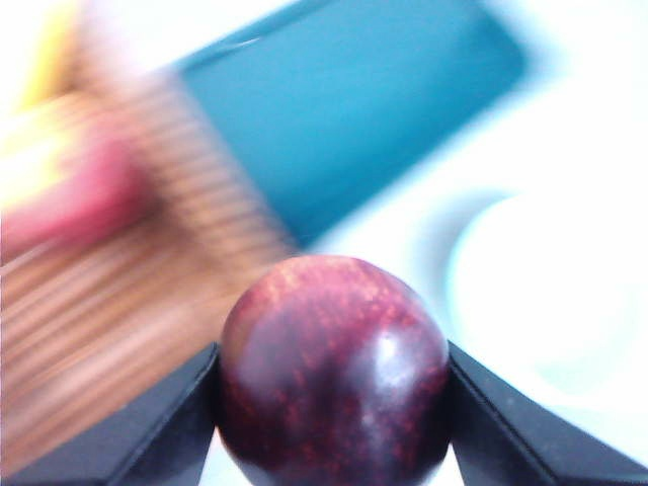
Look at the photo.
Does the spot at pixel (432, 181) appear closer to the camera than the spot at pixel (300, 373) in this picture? no
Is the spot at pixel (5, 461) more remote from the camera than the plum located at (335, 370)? yes
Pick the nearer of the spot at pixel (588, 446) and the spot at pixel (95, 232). the spot at pixel (588, 446)
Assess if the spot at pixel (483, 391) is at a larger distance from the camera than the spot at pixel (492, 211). no
